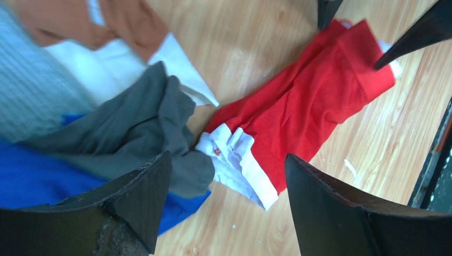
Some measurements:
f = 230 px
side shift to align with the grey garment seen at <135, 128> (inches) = left 2.9
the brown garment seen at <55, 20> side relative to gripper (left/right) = left
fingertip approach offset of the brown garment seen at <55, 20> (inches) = 3.8
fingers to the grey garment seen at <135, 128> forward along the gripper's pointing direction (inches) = 1.3
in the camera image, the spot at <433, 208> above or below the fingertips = below
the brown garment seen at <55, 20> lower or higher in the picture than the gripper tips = higher
